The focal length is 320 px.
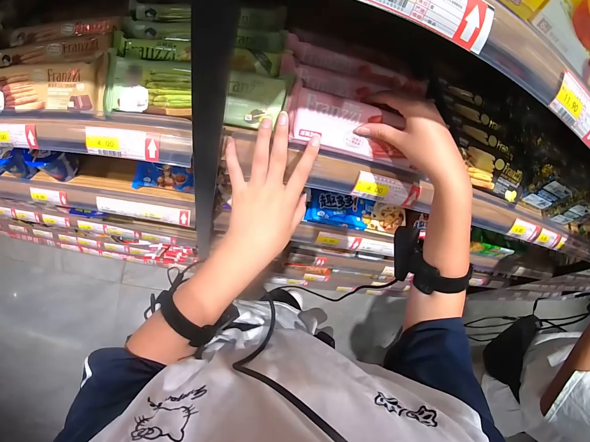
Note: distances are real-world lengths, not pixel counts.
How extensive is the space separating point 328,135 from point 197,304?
9.20 inches

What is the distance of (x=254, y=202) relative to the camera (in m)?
0.327

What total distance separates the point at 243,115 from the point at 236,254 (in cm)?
14.8

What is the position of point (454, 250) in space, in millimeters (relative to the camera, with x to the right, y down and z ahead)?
(178, 31, 315)

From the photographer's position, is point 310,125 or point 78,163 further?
point 78,163

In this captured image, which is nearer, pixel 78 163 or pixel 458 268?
pixel 458 268

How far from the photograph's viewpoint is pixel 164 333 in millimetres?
309

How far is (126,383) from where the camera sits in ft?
0.782

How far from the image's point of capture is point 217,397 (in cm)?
21.0

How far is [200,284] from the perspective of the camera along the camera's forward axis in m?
0.324

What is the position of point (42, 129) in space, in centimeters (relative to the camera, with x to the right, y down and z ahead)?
(-31.1, -12.2, 28.8)

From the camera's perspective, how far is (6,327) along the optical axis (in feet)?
3.479

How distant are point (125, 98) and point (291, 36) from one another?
8.12 inches

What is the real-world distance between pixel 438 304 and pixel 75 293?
55.45 inches

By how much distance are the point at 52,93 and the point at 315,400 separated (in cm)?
41.5

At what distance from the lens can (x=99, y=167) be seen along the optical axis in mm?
507

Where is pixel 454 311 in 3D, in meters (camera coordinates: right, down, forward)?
(0.202, 0.107, 0.343)

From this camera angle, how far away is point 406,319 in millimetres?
382

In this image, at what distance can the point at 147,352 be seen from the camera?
0.299 meters

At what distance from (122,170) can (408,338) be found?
55.2 cm
